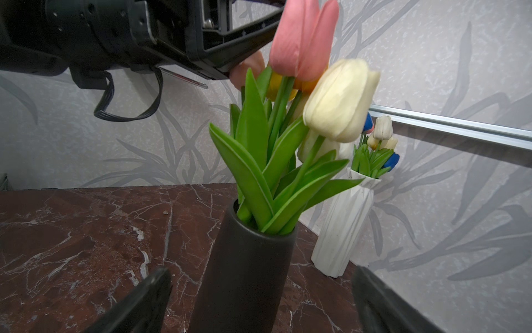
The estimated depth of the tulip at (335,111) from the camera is 9.7 centimeters.
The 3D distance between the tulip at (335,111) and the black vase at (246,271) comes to 13.6 centimeters.
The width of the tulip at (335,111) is 3.0 centimeters.
